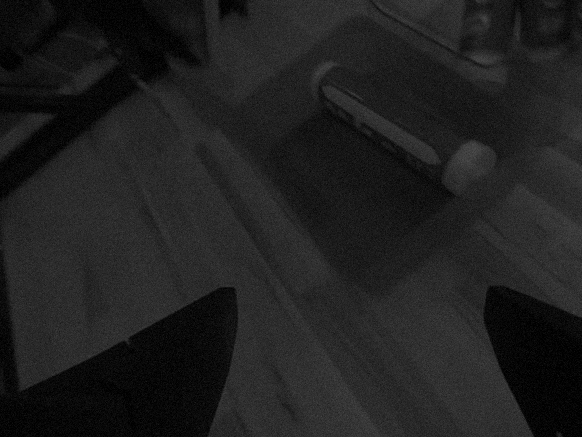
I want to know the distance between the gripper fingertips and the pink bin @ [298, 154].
The gap is 0.38 m.

